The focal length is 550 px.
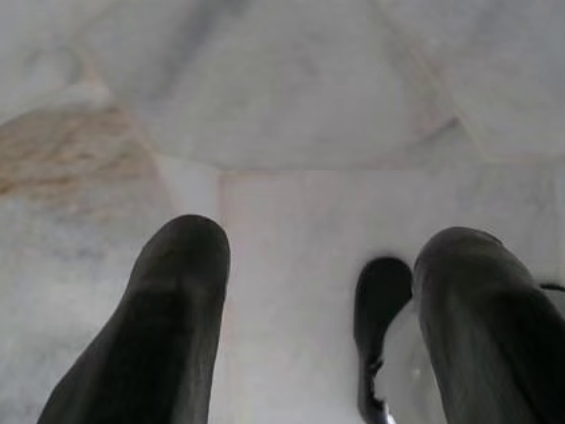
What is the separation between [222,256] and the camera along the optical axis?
98mm

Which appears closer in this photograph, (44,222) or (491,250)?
(491,250)

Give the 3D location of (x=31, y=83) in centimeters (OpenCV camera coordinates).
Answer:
(-29.7, -15.1, 65.4)

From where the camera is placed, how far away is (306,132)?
642 millimetres

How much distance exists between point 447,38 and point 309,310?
356 mm

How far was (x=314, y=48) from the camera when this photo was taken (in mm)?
645

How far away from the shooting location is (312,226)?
25.12 inches

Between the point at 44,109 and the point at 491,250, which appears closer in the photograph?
the point at 491,250

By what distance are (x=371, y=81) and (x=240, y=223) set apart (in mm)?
225

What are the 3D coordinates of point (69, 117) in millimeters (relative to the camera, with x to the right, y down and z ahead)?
(-252, -111, 651)

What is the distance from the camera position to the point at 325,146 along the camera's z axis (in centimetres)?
64.1

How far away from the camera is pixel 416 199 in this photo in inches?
25.06

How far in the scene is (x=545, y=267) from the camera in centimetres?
63.2

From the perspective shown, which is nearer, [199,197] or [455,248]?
[455,248]

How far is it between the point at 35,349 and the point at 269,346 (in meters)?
0.279

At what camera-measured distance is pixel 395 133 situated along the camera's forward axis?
0.640m

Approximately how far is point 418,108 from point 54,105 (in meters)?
0.428

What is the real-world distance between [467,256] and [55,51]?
2.197 ft

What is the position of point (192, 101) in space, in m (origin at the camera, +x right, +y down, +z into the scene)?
(-0.105, -0.129, 0.646)

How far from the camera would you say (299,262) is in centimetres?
63.7

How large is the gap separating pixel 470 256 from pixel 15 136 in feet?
2.202
